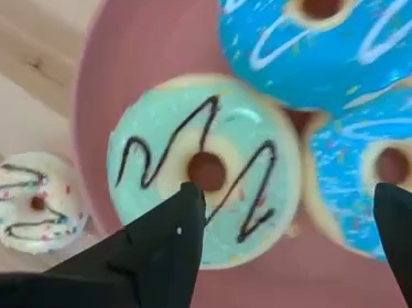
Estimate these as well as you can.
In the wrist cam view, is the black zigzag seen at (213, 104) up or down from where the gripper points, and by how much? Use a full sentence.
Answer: In the eye-in-hand camera, the up/down gap between the gripper's aim and the black zigzag seen at (213, 104) is 1.9 centimeters up.
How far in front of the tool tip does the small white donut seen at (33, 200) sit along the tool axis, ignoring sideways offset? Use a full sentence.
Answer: To be level with the small white donut seen at (33, 200), the gripper must still advance 5.2 centimeters.
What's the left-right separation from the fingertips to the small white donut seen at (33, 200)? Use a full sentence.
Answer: The left/right displacement of the small white donut seen at (33, 200) relative to the tool tip is 11.7 centimeters to the left.
